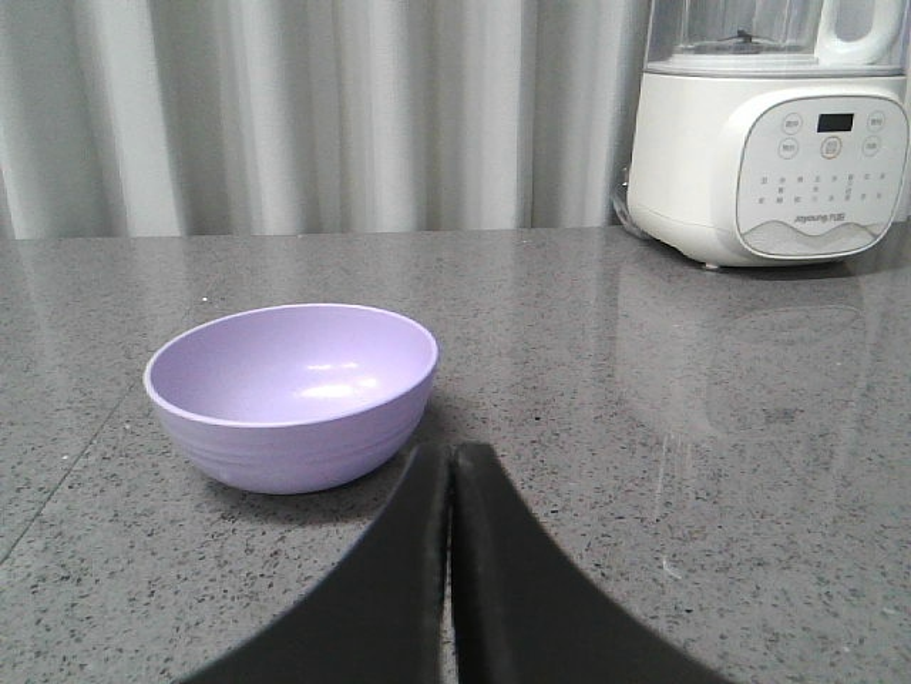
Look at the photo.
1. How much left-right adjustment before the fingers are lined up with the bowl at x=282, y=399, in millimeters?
left: 90 mm
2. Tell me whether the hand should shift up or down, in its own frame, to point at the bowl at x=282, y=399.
down
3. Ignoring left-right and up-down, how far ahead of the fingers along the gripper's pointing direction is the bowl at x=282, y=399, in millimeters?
236 mm
